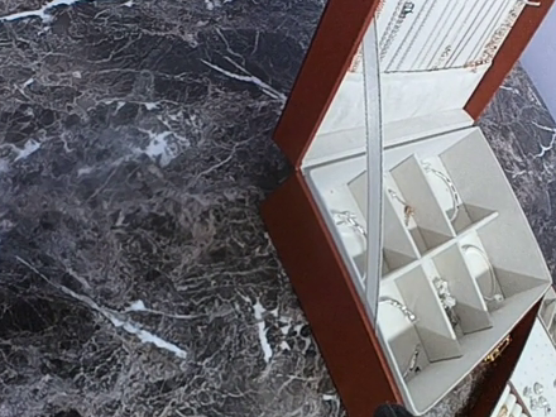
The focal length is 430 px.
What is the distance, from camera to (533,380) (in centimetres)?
35.0

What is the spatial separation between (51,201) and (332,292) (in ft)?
0.60

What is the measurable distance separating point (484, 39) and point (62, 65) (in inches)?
13.02

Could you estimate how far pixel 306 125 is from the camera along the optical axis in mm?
241

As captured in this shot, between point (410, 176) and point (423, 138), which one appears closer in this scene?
point (423, 138)

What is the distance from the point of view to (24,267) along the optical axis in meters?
0.22

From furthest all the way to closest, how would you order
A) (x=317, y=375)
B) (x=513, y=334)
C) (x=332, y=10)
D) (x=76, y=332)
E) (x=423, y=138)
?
(x=513, y=334), (x=423, y=138), (x=317, y=375), (x=76, y=332), (x=332, y=10)

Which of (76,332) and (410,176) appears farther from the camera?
(410,176)

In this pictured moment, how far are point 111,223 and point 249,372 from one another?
12.7 centimetres

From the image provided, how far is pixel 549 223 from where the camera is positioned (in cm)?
51.0

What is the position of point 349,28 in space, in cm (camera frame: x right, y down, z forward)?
(3.6, -8.6, 19.5)

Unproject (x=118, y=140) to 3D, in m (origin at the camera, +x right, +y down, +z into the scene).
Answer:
(-0.108, -0.046, 0.278)

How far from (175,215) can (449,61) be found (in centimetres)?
23.4

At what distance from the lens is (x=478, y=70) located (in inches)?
13.39

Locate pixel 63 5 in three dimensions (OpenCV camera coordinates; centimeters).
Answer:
(-17.3, -16.9, 30.0)

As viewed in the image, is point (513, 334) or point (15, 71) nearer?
point (15, 71)

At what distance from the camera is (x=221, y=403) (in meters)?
0.24

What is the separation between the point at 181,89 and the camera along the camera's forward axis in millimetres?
319

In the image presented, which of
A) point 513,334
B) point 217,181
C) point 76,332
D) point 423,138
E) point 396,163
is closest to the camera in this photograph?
point 76,332

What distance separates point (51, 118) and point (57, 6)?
113 millimetres

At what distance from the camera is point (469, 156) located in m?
0.39

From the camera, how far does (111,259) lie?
247 mm
